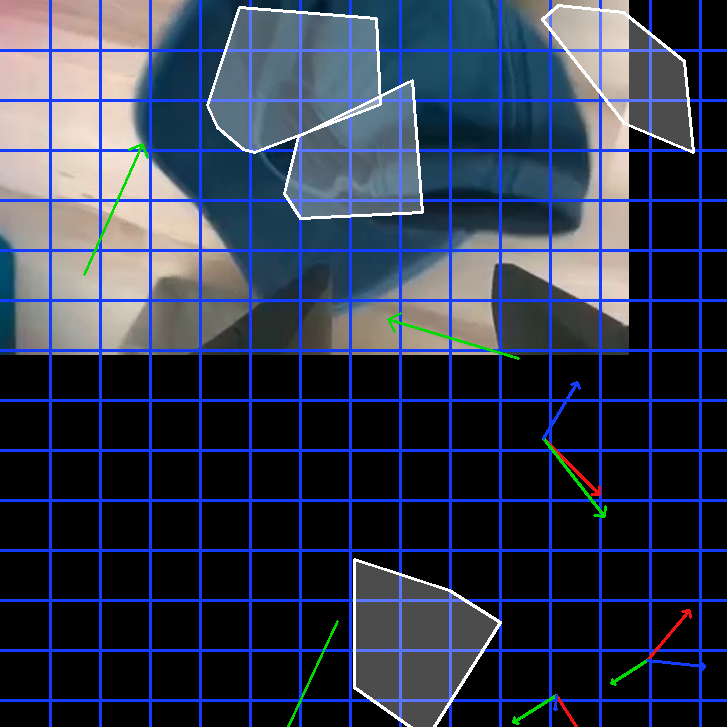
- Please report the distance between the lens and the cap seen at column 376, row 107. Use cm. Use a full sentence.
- The cap seen at column 376, row 107 lies at roughly 21.4 cm from the camera.
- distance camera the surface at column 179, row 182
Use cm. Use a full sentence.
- The estimated depth of the surface at column 179, row 182 from the camera is 29.0 cm.
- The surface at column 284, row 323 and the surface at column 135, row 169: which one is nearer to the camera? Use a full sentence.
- Checking the surface at column 284, row 323 against the surface at column 135, row 169, the one with less depth is the surface at column 284, row 323.
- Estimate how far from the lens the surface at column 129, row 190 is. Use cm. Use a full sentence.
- The z-distance from the camera to the surface at column 129, row 190 is 33.0 cm.
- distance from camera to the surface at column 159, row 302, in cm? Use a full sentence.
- The surface at column 159, row 302 is at a depth of 27.2 cm.
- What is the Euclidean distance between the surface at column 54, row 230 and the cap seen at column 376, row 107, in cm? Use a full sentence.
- The surface at column 54, row 230 and the cap seen at column 376, row 107 sit about 25.9 cm from each other.
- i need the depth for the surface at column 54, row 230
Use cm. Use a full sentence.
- In camera coordinates, the surface at column 54, row 230 has a depth of 35.6 cm.
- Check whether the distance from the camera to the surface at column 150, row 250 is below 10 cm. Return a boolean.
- false
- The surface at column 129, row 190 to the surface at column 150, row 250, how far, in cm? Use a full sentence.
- Measured in 3D, the distance from the surface at column 129, row 190 to the surface at column 150, row 250 is 4.1 cm.
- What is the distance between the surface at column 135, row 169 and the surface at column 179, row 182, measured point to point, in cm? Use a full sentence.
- The actual distance between the surface at column 135, row 169 and the surface at column 179, row 182 is close to 5.3 cm.
